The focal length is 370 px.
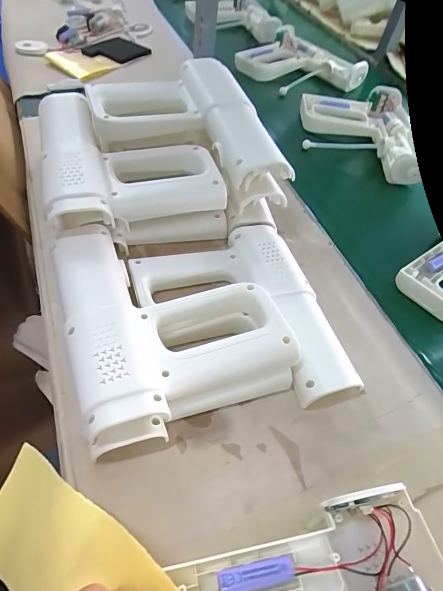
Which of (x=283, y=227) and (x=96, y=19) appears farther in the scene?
(x=96, y=19)

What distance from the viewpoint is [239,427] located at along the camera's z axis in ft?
1.050

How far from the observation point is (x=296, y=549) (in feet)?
0.839

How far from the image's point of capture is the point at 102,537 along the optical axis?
0.260 metres

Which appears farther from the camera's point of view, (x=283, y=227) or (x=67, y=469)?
(x=283, y=227)

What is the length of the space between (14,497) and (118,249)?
25.4 cm

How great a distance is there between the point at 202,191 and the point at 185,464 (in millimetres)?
259

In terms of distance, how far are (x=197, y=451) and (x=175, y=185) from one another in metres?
0.257

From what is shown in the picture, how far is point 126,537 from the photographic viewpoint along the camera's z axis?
25.2cm

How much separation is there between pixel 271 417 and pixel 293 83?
645 millimetres

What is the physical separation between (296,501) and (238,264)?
0.231 m

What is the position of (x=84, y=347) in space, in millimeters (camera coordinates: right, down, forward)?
(-108, 41, 289)

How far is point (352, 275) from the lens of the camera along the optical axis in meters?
0.433

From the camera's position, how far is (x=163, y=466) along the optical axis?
0.295 metres

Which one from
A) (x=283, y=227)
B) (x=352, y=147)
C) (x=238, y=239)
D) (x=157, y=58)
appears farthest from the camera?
(x=157, y=58)

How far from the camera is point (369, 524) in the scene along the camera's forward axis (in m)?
0.278

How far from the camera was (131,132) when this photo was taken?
0.409 m

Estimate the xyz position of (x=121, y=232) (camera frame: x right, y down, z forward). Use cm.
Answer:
(-11.0, -6.9, 40.4)

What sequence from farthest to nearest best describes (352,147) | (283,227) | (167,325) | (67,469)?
(352,147) > (283,227) > (167,325) > (67,469)

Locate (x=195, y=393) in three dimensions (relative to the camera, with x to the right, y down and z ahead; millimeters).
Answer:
(-21, 81, 303)

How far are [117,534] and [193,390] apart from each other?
111mm

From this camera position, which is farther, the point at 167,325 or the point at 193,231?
the point at 193,231

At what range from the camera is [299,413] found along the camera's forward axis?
33.1 cm
